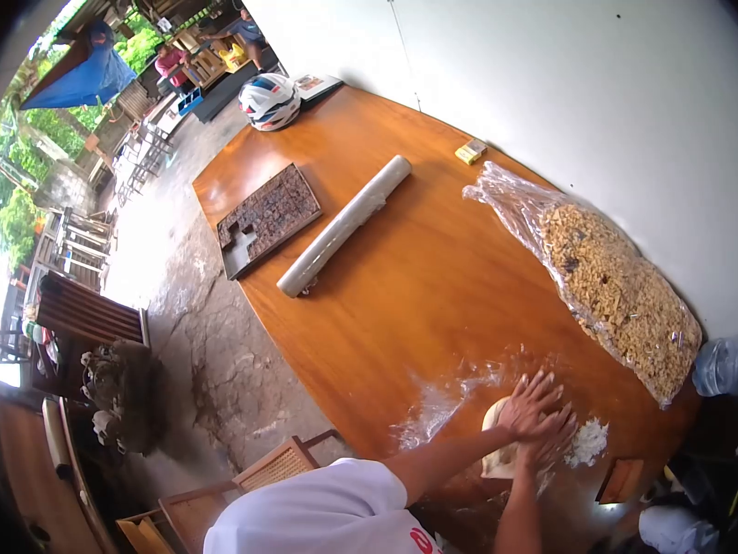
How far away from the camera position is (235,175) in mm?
1182

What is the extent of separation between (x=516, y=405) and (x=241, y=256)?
958 mm

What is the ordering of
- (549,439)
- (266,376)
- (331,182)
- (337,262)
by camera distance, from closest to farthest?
(549,439)
(337,262)
(331,182)
(266,376)

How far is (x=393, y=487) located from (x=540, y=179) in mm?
816

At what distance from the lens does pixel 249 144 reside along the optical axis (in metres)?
1.229

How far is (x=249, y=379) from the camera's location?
1.718 meters

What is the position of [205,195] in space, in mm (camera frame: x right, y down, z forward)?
(-823, -402, 1214)

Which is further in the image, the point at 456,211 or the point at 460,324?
the point at 456,211

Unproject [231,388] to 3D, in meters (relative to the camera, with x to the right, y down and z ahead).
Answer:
(-0.979, 0.786, 1.735)

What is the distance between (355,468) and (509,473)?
17.97 inches

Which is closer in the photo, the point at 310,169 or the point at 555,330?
the point at 555,330

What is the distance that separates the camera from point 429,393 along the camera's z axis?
619 mm

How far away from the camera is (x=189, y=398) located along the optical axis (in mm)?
1796

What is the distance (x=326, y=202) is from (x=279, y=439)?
1397 mm

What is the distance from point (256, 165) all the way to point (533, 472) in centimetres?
143.7

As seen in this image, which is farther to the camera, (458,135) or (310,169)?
(310,169)

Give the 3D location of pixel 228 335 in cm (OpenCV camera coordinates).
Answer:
(-105.6, 43.3, 190.8)

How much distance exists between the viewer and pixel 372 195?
2.586 ft

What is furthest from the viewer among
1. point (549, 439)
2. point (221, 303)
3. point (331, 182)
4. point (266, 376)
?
point (221, 303)

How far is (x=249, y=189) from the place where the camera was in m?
1.060

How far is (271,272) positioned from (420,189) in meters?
0.535

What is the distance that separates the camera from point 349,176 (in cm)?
93.0

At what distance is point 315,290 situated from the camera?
80.6 cm
